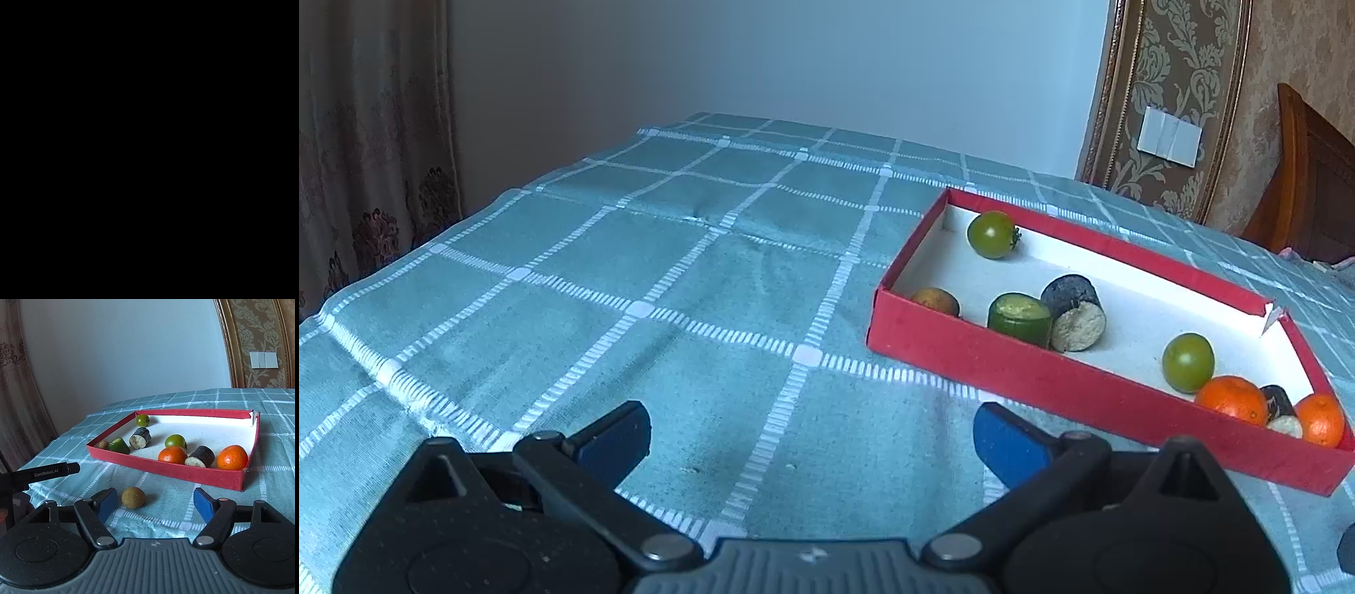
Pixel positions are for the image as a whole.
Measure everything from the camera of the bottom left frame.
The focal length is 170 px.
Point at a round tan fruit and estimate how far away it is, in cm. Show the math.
Location: (133, 497)
Opposite edges: (121, 496), (145, 499)
Span in pixels = √((145 − 121)² + (499 − 496)²) = 24 px
True span ≈ 3.1 cm
Distance from the camera = focal length × true span ÷ span in pixels = 170 × 3.1 ÷ 24 = 22.0 cm
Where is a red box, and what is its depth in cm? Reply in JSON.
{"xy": [179, 472], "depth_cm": 23.2}
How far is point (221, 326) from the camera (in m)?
0.63
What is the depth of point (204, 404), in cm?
50.2
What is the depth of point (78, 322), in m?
0.74
